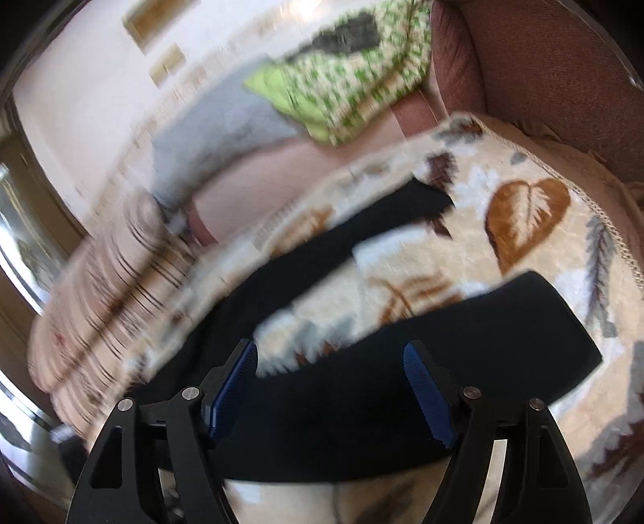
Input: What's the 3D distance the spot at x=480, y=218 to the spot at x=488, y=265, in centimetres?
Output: 7.3 cm
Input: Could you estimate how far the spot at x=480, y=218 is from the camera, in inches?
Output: 9.3 in
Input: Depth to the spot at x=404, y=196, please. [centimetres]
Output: 33.1 cm
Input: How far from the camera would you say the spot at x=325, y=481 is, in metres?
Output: 0.141 m
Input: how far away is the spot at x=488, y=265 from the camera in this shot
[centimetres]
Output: 19.5 cm
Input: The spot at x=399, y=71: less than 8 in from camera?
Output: No
